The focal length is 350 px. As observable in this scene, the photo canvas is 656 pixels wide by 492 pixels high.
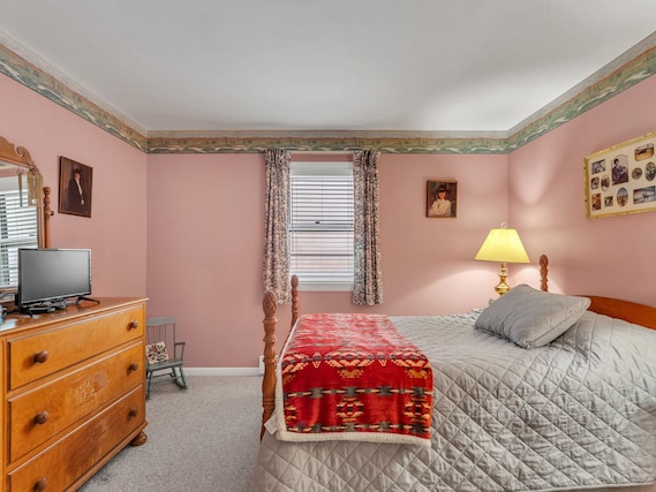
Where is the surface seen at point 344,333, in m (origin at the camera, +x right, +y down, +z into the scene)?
(0.10, 0.56, 2.24)

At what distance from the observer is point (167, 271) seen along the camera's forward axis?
3.87m

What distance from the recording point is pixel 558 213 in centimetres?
308

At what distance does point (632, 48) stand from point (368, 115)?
1.98 meters

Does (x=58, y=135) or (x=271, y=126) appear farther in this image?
(x=271, y=126)

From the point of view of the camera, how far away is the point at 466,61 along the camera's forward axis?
2489 millimetres

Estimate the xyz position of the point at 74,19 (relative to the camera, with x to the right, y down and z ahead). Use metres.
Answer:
(-1.48, -1.32, 2.04)

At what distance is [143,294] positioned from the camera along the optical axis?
3.83 metres

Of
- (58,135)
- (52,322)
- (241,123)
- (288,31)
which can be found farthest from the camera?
(241,123)

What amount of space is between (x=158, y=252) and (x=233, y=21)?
8.67 ft

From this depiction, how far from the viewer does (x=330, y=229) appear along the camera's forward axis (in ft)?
13.0

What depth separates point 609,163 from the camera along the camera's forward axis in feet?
8.18

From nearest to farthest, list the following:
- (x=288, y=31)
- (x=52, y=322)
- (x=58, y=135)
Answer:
(x=52, y=322) < (x=288, y=31) < (x=58, y=135)

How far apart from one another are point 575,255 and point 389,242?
170 centimetres

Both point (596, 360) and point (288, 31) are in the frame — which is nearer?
point (596, 360)

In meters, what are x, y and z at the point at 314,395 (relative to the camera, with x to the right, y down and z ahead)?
(-0.06, 0.70, 1.63)

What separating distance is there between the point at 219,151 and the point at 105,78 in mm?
1285

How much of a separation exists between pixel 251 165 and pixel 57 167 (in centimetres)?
174

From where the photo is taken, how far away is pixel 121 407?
2.29m

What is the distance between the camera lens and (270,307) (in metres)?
1.77

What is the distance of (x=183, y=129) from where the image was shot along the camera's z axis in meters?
3.83

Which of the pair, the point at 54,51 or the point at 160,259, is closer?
the point at 54,51

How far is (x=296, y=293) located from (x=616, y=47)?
2912 millimetres
